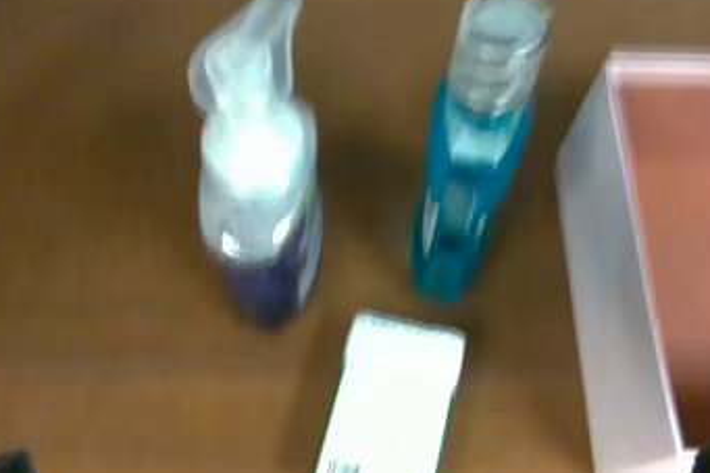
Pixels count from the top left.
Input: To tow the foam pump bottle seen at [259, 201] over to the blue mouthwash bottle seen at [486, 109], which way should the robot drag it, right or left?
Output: Right
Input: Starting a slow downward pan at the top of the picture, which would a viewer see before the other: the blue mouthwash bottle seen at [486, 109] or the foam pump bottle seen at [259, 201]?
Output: The blue mouthwash bottle
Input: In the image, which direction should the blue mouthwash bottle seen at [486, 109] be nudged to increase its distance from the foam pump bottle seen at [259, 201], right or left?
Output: Right
